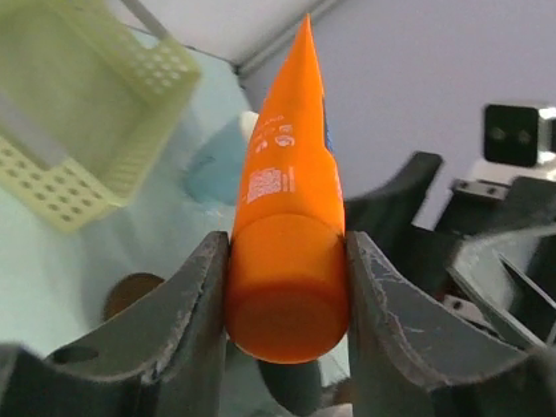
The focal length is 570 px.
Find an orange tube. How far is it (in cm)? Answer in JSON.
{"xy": [285, 288], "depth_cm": 12.1}
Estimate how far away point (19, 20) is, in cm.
62.6
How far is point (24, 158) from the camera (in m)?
0.466
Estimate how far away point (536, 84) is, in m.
0.825
